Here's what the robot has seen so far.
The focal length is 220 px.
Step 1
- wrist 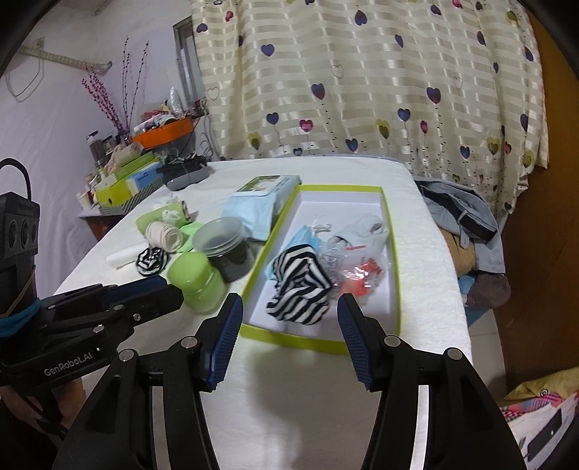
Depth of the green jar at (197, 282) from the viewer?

215 millimetres

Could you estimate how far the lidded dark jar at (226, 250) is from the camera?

250 millimetres

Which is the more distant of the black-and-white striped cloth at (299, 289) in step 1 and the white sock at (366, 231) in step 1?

The white sock

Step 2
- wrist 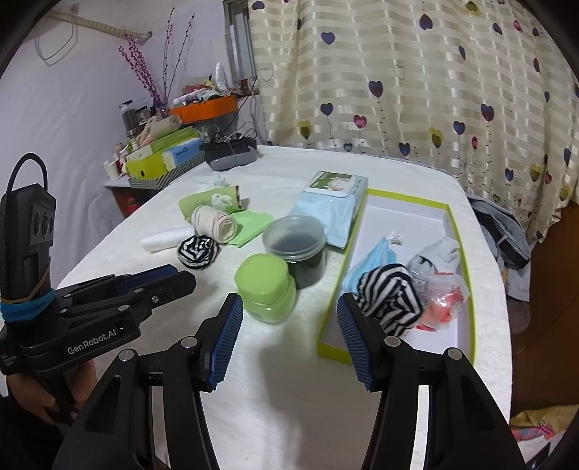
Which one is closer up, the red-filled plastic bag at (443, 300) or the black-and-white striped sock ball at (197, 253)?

The red-filled plastic bag

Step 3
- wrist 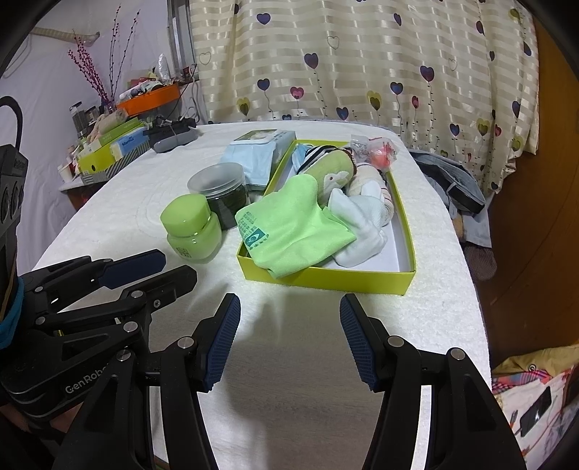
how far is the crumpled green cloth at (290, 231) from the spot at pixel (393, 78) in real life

734 millimetres

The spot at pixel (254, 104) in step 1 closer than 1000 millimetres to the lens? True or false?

True

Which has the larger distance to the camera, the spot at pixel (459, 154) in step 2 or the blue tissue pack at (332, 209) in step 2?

The spot at pixel (459, 154) in step 2

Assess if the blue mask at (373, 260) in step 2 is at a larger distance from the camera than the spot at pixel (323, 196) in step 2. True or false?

False

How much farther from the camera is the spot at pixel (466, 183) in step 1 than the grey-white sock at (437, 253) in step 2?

439 millimetres

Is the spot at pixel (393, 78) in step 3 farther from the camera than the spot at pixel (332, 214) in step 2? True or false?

True

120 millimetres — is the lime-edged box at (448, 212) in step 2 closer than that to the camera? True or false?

False

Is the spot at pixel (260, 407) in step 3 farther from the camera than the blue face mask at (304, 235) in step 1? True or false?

False

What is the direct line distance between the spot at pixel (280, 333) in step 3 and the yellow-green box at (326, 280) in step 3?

58 millimetres

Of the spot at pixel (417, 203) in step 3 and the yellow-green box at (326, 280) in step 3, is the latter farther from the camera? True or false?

False

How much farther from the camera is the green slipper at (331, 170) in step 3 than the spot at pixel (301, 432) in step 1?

77 millimetres

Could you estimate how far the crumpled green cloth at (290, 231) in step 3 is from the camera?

187 millimetres

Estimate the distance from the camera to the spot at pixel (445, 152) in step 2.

588 millimetres

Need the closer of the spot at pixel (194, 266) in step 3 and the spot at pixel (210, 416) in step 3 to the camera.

The spot at pixel (210, 416) in step 3

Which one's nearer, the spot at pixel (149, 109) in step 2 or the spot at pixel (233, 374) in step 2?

The spot at pixel (233, 374) in step 2

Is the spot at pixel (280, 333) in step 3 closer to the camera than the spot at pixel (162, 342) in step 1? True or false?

True

